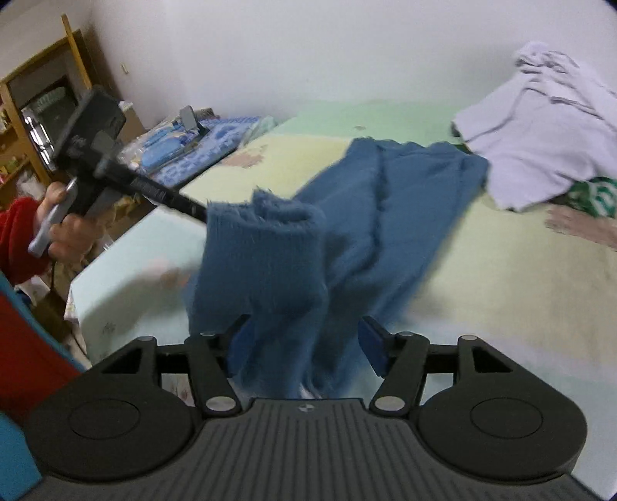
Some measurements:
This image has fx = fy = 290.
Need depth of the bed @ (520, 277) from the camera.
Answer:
About 8.4 in
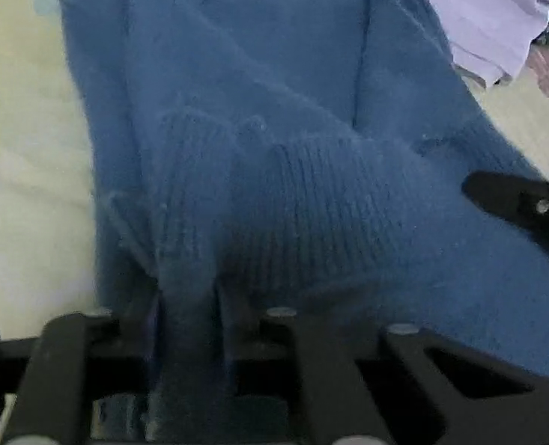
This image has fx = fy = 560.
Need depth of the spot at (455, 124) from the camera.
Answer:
About 9.7 in
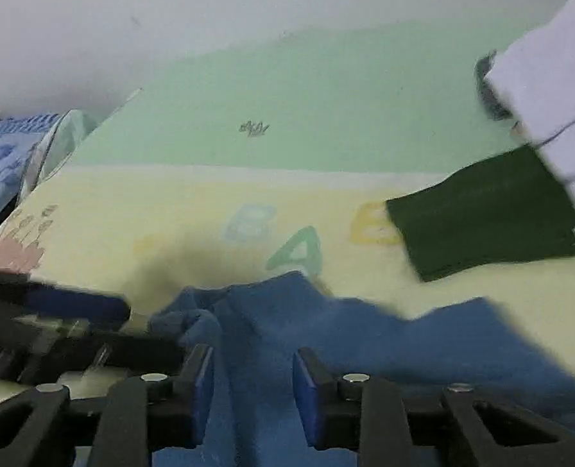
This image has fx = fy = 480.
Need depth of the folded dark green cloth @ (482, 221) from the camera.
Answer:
About 10.1 in
